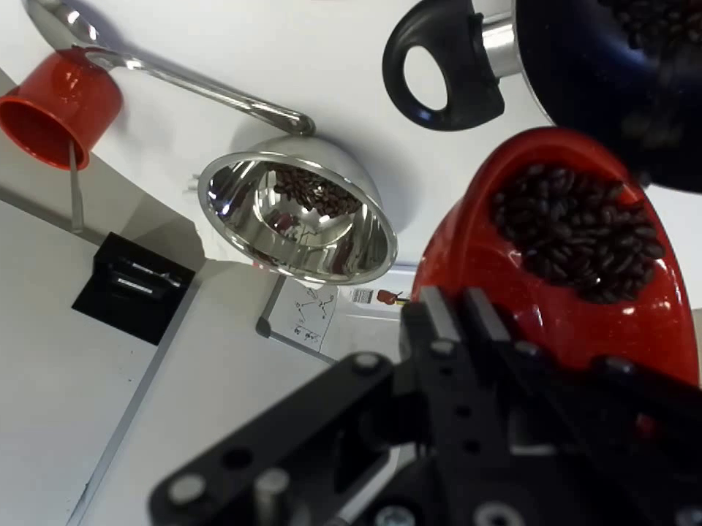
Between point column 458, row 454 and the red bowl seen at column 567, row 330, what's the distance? 14.6 cm.
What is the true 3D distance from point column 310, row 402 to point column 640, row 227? 16.4 cm.
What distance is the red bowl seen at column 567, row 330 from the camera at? 21.6 cm.
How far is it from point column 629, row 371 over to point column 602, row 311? 10.8 cm.
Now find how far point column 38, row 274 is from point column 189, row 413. 45.5 cm.
